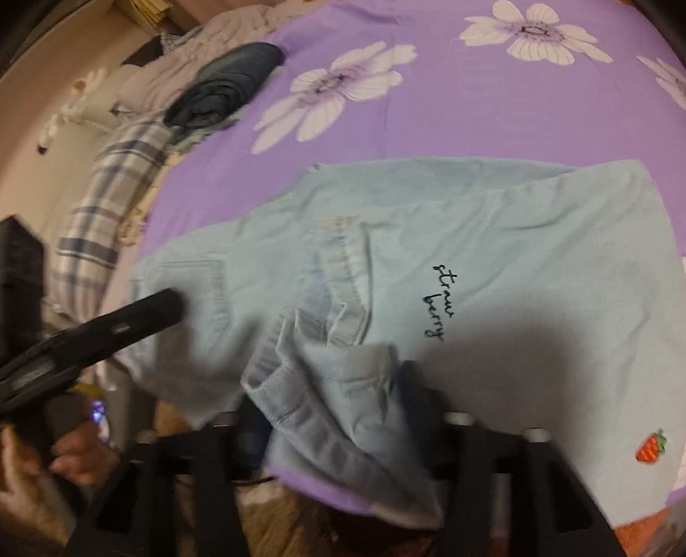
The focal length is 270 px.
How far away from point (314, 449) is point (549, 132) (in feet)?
0.83

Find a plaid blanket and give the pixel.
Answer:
(114, 170)

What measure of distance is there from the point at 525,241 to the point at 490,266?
2.6cm

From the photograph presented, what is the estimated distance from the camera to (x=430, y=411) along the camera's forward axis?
7.9 centimetres

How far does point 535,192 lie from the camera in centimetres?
12.7

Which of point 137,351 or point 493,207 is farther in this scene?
point 137,351

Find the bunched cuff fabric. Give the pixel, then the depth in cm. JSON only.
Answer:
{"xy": [332, 392], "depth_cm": 11.9}

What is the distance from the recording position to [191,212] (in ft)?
1.09

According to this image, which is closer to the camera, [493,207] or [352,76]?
[493,207]

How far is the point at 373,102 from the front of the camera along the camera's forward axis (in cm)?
24.1

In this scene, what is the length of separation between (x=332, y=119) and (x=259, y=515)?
386 mm

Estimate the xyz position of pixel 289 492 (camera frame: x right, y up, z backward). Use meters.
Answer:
(-0.043, -0.168, -0.164)

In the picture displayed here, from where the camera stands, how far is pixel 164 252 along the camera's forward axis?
24.7cm

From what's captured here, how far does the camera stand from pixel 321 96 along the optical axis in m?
0.30

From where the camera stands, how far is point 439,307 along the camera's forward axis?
0.13m

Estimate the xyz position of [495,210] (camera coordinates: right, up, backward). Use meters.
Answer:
(0.084, 0.039, -0.132)

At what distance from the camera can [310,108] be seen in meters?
0.30

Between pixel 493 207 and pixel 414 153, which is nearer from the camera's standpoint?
pixel 493 207

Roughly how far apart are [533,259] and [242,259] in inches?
7.77
